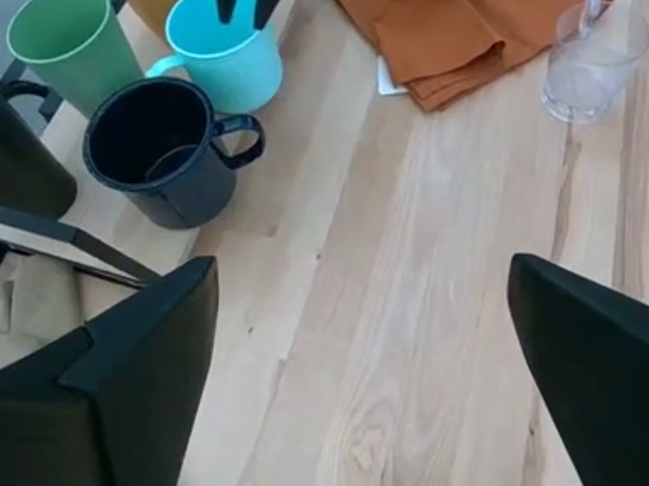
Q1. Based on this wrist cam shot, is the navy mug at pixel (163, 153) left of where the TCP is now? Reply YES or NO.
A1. YES

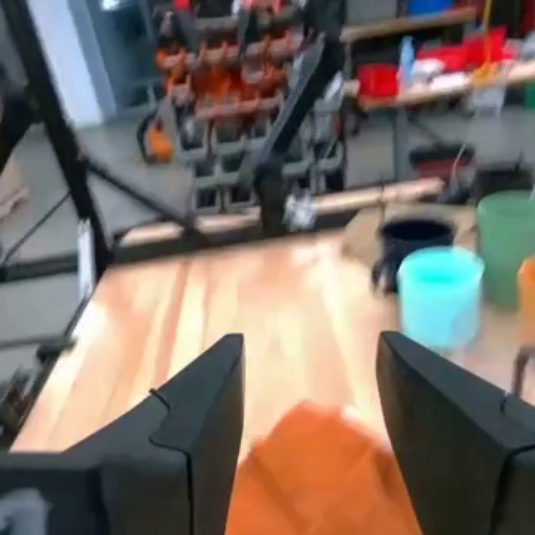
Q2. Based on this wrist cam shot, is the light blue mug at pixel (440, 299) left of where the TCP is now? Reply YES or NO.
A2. NO

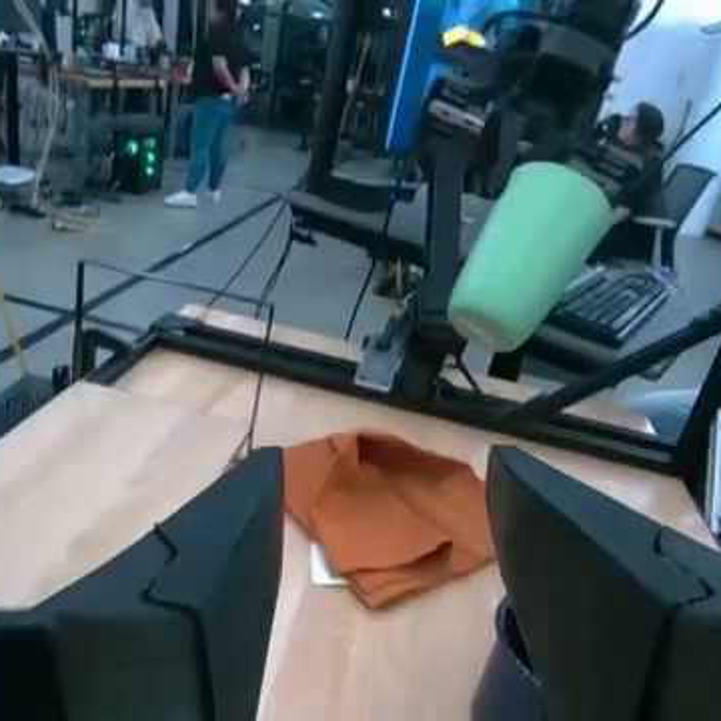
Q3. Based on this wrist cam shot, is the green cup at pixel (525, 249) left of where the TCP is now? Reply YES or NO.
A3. NO

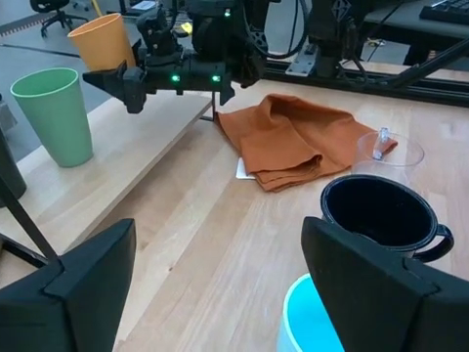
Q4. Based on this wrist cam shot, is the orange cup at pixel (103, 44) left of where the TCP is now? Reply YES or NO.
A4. YES

